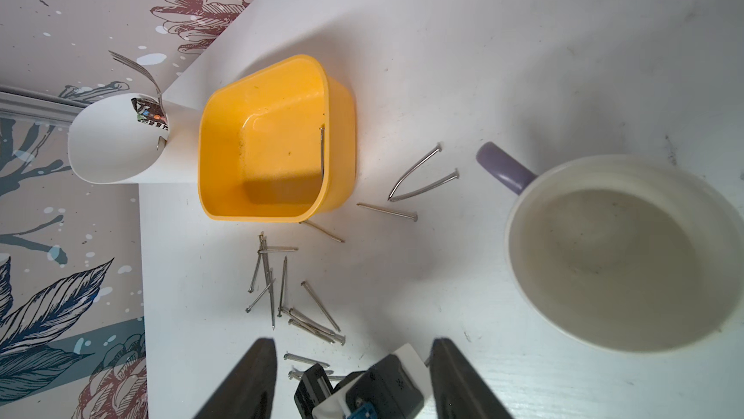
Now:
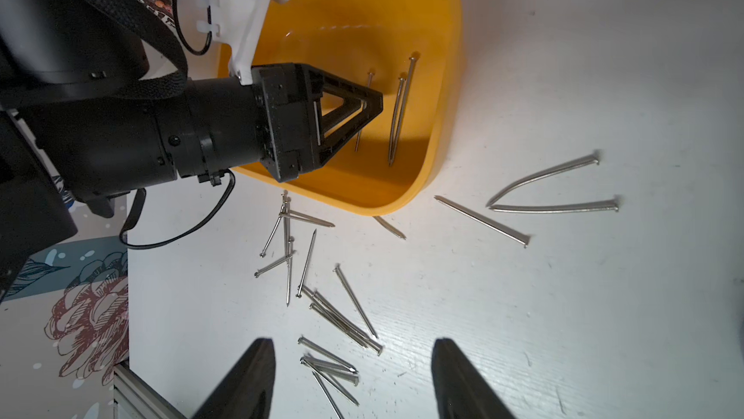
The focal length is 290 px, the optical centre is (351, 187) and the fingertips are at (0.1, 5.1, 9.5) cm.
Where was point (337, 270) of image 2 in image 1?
[304, 283]
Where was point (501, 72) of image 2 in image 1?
[377, 109]
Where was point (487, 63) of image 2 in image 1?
[368, 106]
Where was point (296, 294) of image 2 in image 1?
[278, 316]
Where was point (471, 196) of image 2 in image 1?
[378, 197]
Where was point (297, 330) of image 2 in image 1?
[283, 348]
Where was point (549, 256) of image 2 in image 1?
[431, 222]
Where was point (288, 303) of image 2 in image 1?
[273, 326]
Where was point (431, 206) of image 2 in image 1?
[356, 211]
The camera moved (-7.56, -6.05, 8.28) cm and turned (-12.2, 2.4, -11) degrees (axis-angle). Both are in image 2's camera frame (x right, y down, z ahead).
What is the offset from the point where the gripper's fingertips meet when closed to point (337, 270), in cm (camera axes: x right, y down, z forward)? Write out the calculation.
Match in image 1: (304, 283)
Lens distortion: small
Corrected for the turn = (304, 283) rotated by (12.2, -2.4, 11) degrees = (283, 208)
Disparity in y = 208 - 270 = -62 px
Pixels from centre = 208 - 187 = 21 px
Depth = (focal length · move down - pixels from centre · move ahead) / disparity = (290 · (-6.05) - 21 · 8.28) / (-62) = (-1754.5 - 173.88) / (-62) = -1928.38 / (-62) = 31.1 cm
Right of the camera ≈ -1.5 cm
Down from the camera ≈ 8.2 cm
From the fingertips = (right, down, depth) - fingertips = (-1.5, 8.2, 31.1) - (0.1, 5.1, 9.5) = (-1.6, 3.1, 21.6) cm
Between the fingers? no
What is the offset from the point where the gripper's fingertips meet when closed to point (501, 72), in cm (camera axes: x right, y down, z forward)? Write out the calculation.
Match in image 1: (377, 109)
Lens distortion: small
Corrected for the turn = (377, 109) rotated by (12.2, -2.4, 11) degrees = (388, 45)
Disparity in x = 388 - 501 = -113 px
Pixels from centre = 388 - 351 = 37 px
Depth = (focal length · move right - pixels from centre · move ahead) / disparity = (290 · (-7.56) - 37 · 8.28) / (-113) = (-2192.4 - 306.36) / (-113) = -2498.76 / (-113) = 22.1 cm
Right of the camera ≈ 11.5 cm
Down from the camera ≈ -8.1 cm
From the fingertips = (right, down, depth) - fingertips = (11.5, -8.1, 22.1) - (0.1, 5.1, 9.5) = (11.4, -13.2, 12.6) cm
Between the fingers? no
